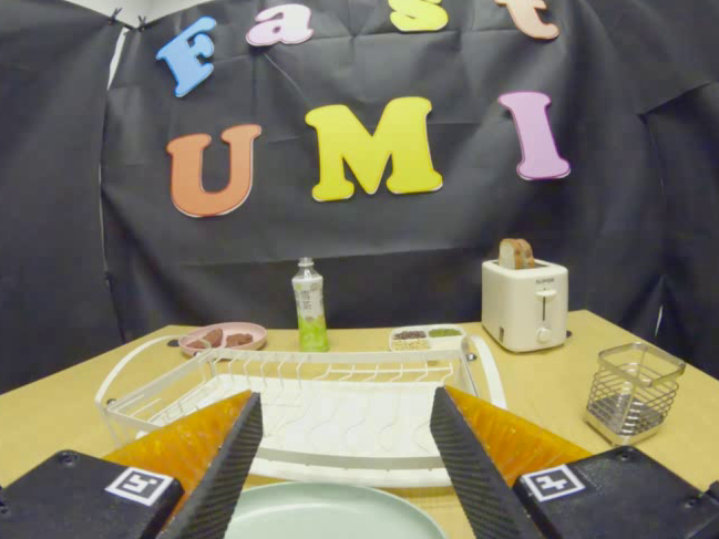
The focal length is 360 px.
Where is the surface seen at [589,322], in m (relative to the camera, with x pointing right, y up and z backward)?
(0.543, -0.149, -0.704)

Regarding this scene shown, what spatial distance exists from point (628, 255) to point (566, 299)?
1.773ft

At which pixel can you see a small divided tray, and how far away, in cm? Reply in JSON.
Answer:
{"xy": [427, 337], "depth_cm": 71.1}

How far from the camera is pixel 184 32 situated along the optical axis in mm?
891

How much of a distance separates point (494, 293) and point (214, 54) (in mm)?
1185

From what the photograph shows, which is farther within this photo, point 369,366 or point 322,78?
point 322,78

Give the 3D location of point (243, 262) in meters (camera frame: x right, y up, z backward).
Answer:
(-0.328, 0.020, -0.973)

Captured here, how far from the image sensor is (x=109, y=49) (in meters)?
0.813

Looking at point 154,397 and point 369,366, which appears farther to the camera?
point 369,366

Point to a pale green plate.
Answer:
[322,527]

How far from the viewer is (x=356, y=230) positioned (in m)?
0.950

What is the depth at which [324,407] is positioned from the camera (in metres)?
0.413

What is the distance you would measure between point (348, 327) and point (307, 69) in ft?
2.899

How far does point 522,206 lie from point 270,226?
2.294 feet

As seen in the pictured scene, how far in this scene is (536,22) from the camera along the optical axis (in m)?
0.792

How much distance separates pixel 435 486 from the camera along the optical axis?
238mm

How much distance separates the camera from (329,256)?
0.960 meters

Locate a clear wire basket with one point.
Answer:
(632, 390)

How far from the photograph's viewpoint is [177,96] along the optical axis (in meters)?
0.930

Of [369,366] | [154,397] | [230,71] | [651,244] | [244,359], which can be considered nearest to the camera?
[154,397]

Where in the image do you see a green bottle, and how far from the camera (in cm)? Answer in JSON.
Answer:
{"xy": [308, 306], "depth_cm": 68.3}

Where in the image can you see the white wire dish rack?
(306,392)

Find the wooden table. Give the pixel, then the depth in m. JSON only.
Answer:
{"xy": [571, 380], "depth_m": 0.421}
